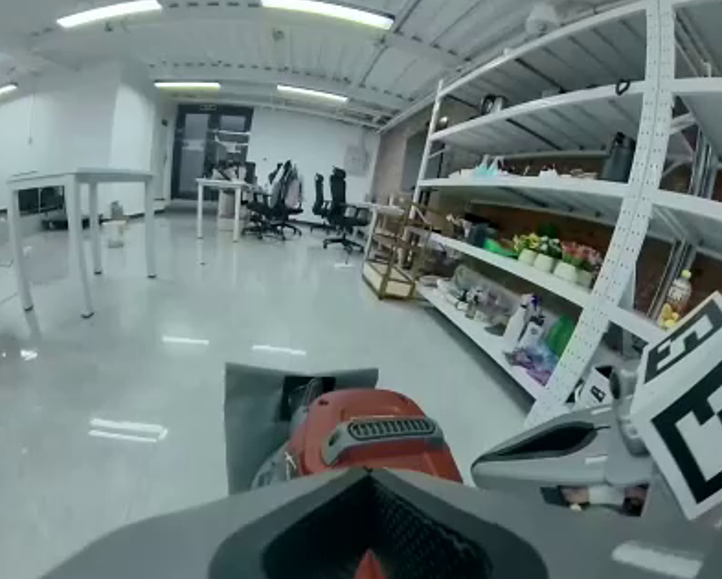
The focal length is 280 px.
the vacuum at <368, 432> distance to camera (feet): 0.9
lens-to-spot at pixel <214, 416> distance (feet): 2.6
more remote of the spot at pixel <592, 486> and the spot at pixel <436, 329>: spot at pixel <436, 329>
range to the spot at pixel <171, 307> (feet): 4.8
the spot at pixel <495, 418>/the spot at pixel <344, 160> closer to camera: spot at pixel <495, 418>
